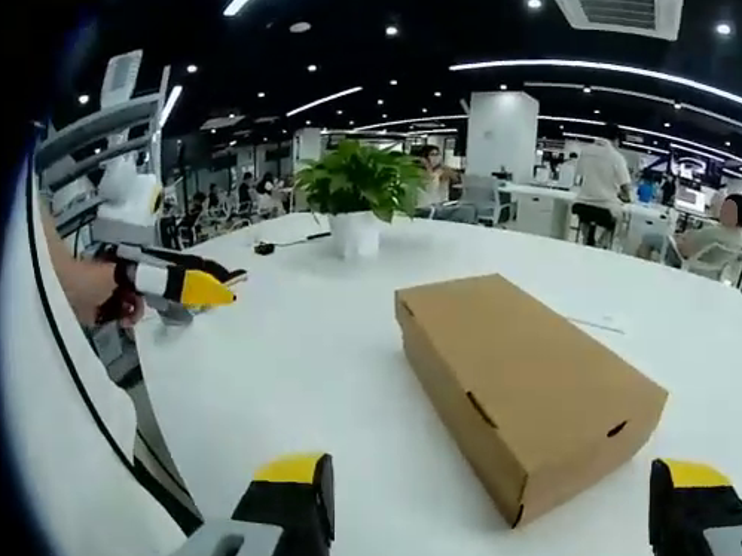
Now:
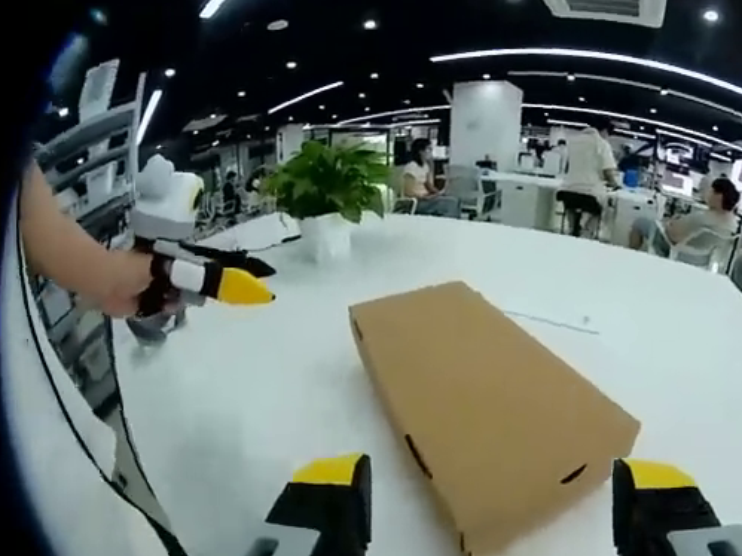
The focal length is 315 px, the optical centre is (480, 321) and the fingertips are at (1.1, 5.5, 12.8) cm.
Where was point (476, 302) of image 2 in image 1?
[515, 291]
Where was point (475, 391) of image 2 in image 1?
[524, 360]
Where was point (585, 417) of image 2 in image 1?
[621, 384]
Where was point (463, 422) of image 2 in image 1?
[517, 383]
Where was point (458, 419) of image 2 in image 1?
[513, 381]
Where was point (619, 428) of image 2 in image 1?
[650, 394]
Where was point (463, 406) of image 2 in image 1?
[515, 371]
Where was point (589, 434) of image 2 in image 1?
[626, 397]
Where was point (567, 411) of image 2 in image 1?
[605, 378]
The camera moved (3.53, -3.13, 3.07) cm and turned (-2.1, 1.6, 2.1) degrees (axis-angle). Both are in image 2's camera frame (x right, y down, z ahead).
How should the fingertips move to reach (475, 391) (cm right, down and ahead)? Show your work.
In image 1: (524, 360)
Lens distortion: small
Without the rotation = (524, 360) rotated by (2.1, -1.6, -2.1) degrees = (516, 347)
Disparity in y = 347 − 391 = -44 px
Pixels from centre = 347 − 321 = 26 px
Depth = (focal length × move down − pixels from centre × move ahead) / disparity = (315 × (-3.13) − 26 × 3.07) / (-44) = (-985.95 − 79.82) / (-44) = -1065.77 / (-44) = 24.2 cm
Right of the camera = (x − centre x) × depth / focal length = (475 − 480) × 24.2 / 315 = -0.4 cm
Down from the camera = (y − centre y) × depth / focal length = (391 − 321) × 24.2 / 315 = 5.4 cm
Offset = (right, down, depth) − fingertips = (-0.4, 5.4, 24.2) − (1.1, 5.5, 12.8) = (-1.5, -0.1, 11.4) cm
Between the fingers? no
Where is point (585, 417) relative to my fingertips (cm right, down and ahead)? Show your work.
In image 1: (621, 384)
Lens distortion: small
Without the rotation = (621, 384) rotated by (2.1, -1.6, -2.1) degrees = (612, 366)
Disparity in y = 366 − 417 = -51 px
Pixels from centre = 366 − 321 = 45 px
Depth = (focal length × move down − pixels from centre × move ahead) / disparity = (315 × (-3.13) − 45 × 3.07) / (-51) = (-985.95 − 138.15) / (-51) = -1124.1 / (-51) = 22.0 cm
Right of the camera ≈ 7.8 cm
Down from the camera ≈ 7.2 cm
Offset = (right, down, depth) − fingertips = (7.8, 7.2, 22.0) − (1.1, 5.5, 12.8) = (6.7, 1.7, 9.2) cm
Between the fingers? no
